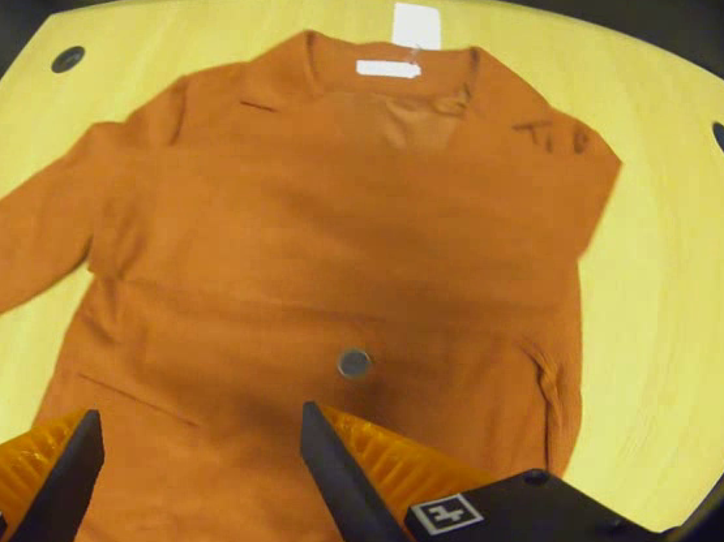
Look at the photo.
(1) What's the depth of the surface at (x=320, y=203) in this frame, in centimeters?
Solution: 30.7 cm
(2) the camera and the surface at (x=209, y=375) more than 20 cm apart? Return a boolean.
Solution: True
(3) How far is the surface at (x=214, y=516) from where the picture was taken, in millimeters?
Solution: 245 mm
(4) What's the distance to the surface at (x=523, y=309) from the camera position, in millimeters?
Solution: 283 mm
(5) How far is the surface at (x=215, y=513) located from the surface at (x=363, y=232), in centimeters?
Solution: 25.4 cm
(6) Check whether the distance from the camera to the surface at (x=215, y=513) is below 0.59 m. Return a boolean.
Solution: True
